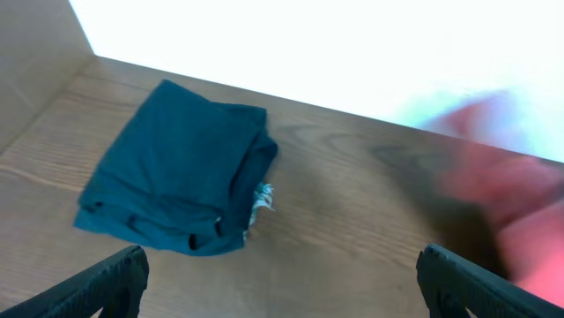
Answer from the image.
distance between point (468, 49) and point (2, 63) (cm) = 85
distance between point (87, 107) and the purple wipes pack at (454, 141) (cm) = not in this picture
